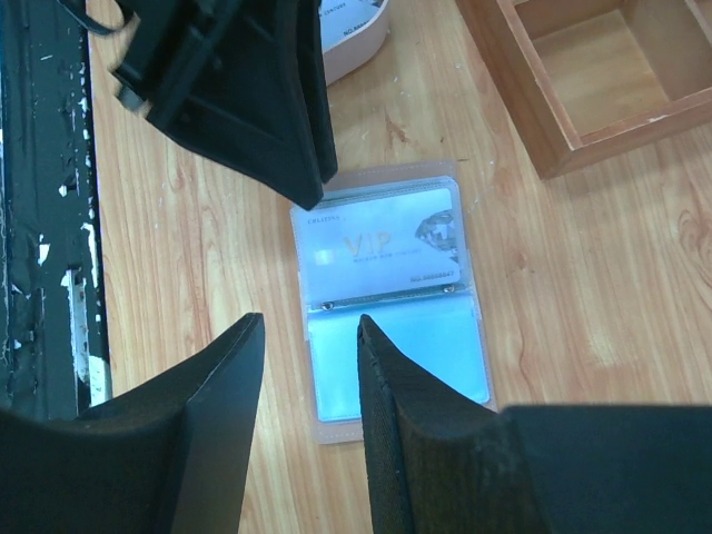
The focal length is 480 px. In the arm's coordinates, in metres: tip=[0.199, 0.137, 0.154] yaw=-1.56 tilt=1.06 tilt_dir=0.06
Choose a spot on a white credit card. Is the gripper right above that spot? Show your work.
White credit card: pixel (376, 245)
Where the gripper would land: (332, 340)
Gap right in the picture ≈ 0.026 m
Gap up in the picture ≈ 0.054 m
Picture right, in the arm's axes = (cos(yaw), sin(yaw)) = (cos(-1.56), sin(-1.56)) = (0.011, -1.000)
Picture up, in the arm's axes = (-sin(yaw), cos(yaw)) = (1.000, 0.011)
Move = gap right · picture right + gap up · picture up = 0.026 · (0.011, -1.000) + 0.054 · (1.000, 0.011) = (0.054, -0.025) m
Goal = tip + move = (0.199, 0.137) + (0.054, -0.025) = (0.253, 0.112) m
Distance to move = √(0.054² + (-0.025)²) = 0.060 m
Lined up (within 0.02 m)? 0.060 ≥ 0.02, so no
